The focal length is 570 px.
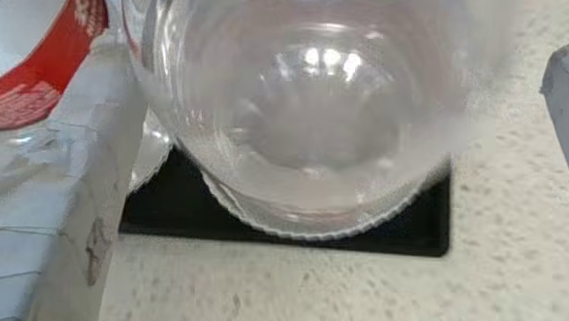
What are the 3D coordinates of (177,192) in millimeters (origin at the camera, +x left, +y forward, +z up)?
(43, 233, -12)

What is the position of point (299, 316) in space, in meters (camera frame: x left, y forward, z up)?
(-0.006, 0.231, -0.061)

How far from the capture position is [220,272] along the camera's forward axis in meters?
0.234

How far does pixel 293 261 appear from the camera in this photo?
234mm

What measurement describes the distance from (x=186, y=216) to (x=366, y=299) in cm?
7.9

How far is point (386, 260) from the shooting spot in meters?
0.233

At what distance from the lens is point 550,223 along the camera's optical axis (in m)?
0.234

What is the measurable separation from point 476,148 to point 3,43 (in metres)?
0.182

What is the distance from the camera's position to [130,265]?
9.25 inches

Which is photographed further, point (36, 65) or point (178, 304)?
point (178, 304)

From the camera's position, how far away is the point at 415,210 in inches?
9.03

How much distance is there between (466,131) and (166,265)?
0.136m

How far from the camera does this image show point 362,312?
230 millimetres

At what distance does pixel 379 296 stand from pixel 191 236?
3.08 inches

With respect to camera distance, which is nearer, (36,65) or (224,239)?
(36,65)

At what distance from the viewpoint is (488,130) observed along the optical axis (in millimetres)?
239

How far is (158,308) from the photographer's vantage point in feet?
0.762

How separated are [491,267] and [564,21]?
0.372ft

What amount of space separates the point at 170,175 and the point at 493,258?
13.5 centimetres

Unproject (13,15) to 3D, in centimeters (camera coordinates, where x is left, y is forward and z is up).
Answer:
(6.3, 13.0, 3.3)
